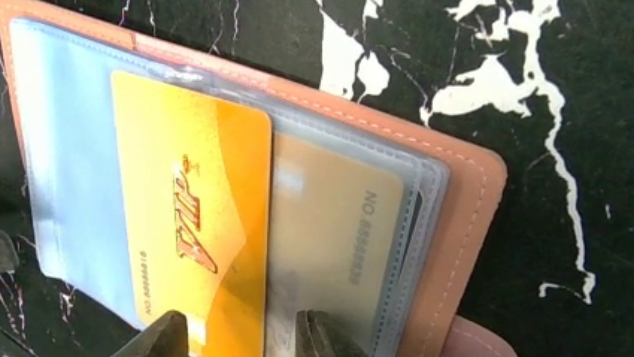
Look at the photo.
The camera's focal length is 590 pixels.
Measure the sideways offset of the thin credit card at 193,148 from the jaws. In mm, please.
11 mm left.
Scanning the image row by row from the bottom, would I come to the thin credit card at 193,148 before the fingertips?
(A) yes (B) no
B
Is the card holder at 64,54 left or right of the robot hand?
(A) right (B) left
B
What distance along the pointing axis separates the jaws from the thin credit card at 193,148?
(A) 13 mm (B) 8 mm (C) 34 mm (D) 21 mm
C
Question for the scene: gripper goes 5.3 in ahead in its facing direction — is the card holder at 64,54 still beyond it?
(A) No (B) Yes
A
